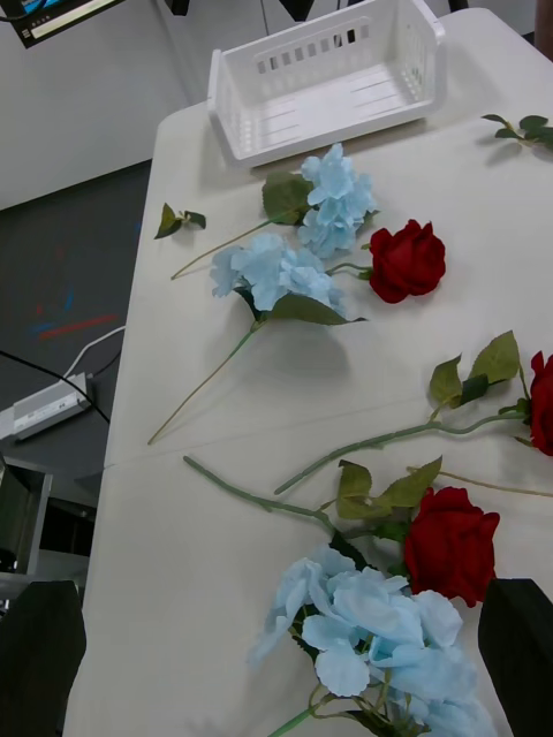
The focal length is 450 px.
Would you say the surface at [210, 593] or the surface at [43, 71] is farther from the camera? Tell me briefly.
That's the surface at [43, 71].
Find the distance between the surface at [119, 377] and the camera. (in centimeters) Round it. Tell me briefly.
59 cm.
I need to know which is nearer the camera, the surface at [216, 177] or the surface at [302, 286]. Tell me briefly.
The surface at [302, 286] is nearer.
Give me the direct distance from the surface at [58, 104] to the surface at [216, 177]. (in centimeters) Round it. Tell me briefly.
It's about 198 cm.
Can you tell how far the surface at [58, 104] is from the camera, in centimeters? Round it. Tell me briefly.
About 224 cm from the camera.
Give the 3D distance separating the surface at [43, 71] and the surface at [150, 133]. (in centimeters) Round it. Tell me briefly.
Best guess: 54 cm.
